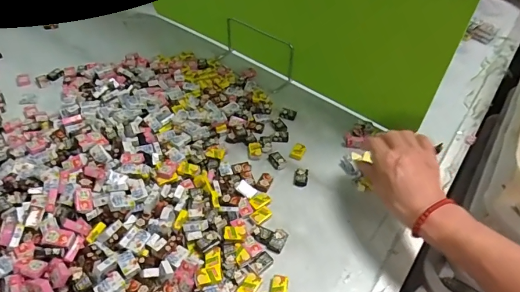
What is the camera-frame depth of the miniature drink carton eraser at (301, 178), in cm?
51.5
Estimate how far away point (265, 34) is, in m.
0.652
